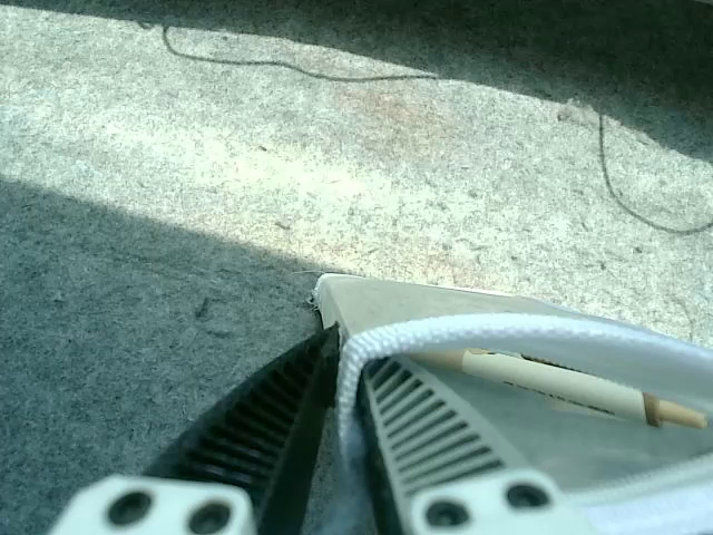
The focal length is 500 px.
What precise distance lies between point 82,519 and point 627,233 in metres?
0.34

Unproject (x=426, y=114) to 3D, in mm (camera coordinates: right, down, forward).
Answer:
(48, -106, 347)

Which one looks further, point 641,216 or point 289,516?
point 641,216

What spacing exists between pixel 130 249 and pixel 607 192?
0.31m

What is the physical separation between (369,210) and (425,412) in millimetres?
237

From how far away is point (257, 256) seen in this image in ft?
1.03

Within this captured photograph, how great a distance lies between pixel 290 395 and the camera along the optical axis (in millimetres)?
109

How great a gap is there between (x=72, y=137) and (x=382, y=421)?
0.32 meters

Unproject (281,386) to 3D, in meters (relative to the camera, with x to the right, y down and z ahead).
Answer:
(-0.017, 0.026, 0.111)

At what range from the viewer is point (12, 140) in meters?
0.32

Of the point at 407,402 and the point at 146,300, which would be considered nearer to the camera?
the point at 407,402

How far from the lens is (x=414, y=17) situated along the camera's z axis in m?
0.37

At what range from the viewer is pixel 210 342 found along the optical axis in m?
0.30

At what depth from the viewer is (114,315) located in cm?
29.9

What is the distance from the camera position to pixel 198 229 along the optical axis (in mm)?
315

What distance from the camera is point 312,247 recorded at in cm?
31.6

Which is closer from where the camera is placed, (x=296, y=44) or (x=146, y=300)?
(x=146, y=300)
